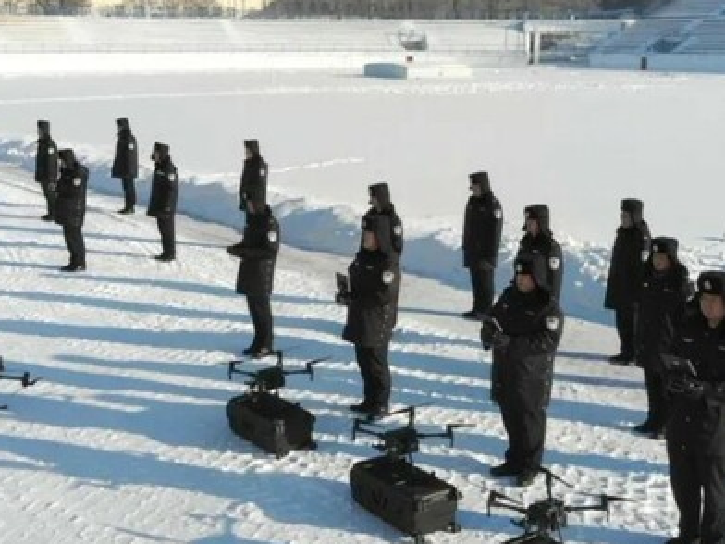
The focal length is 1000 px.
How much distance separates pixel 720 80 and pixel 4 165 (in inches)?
1477

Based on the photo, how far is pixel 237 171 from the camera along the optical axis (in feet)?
60.0

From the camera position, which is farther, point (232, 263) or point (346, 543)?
point (232, 263)

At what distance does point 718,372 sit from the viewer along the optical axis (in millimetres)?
4815

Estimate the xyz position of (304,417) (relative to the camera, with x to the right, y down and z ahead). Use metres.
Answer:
(-0.38, 0.95, 6.54)

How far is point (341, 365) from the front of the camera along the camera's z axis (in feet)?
27.2

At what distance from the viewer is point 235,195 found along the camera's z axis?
51.2ft

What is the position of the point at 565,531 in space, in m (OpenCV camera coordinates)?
(1.12, 1.43, 5.47)

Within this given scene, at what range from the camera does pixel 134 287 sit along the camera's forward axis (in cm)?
1085

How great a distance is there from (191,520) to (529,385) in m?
2.07

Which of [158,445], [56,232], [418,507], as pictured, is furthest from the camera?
[56,232]

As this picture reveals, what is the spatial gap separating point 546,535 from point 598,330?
473 cm

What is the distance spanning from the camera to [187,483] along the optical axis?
6.07m

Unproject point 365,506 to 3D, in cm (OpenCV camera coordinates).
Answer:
(2, 133, 569)

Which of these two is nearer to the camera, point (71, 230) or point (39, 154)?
point (71, 230)

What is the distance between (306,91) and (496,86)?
946 cm

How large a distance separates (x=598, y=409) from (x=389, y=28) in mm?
65983

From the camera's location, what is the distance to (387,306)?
274 inches

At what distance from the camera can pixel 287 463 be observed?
20.9 ft

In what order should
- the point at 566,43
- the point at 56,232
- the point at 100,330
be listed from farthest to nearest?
1. the point at 566,43
2. the point at 56,232
3. the point at 100,330

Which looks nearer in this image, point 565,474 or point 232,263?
point 565,474

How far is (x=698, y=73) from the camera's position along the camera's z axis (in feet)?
185

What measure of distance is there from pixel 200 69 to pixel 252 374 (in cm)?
5189
